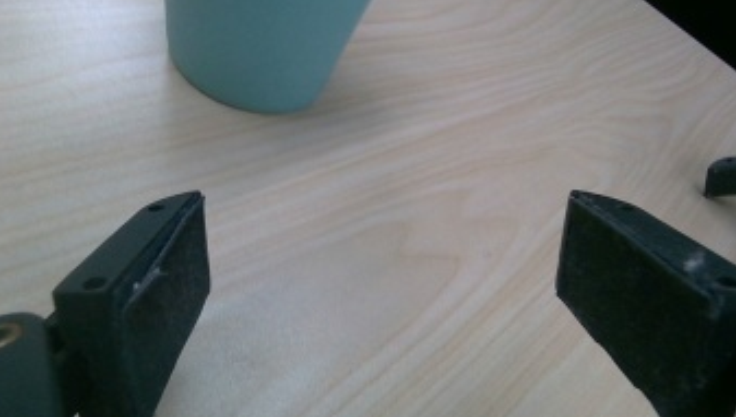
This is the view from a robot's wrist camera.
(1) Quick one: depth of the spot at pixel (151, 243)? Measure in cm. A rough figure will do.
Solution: 7
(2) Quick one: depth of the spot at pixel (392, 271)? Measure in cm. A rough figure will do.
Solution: 17
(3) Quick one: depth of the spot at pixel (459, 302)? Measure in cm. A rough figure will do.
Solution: 17
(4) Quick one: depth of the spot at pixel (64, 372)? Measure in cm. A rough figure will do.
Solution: 6
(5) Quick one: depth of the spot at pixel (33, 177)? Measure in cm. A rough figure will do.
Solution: 13
